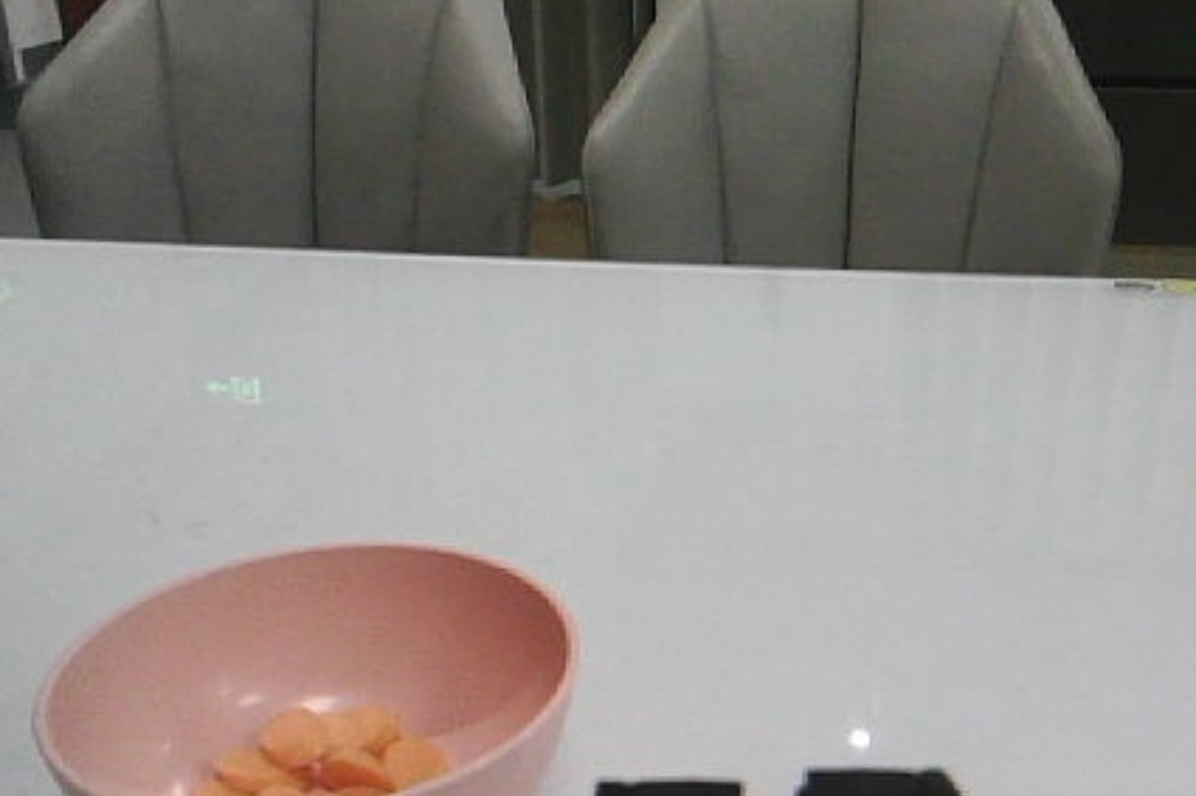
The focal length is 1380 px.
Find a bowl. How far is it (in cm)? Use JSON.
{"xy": [440, 634], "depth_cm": 42.1}
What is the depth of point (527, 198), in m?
1.273
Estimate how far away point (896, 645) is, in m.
0.488
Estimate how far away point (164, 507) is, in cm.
57.4
